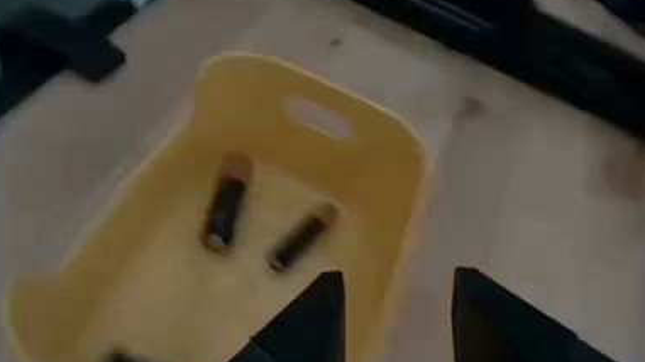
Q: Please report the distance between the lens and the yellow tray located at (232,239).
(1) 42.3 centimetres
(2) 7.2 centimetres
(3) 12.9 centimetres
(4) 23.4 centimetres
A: 4
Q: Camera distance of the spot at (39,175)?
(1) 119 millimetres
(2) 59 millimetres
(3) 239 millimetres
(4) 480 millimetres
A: 3
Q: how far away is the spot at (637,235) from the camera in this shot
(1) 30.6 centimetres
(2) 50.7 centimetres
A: 1
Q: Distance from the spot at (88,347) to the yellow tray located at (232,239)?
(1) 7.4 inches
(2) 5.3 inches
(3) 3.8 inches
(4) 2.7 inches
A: 4
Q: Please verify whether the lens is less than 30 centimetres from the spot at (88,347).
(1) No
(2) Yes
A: 2
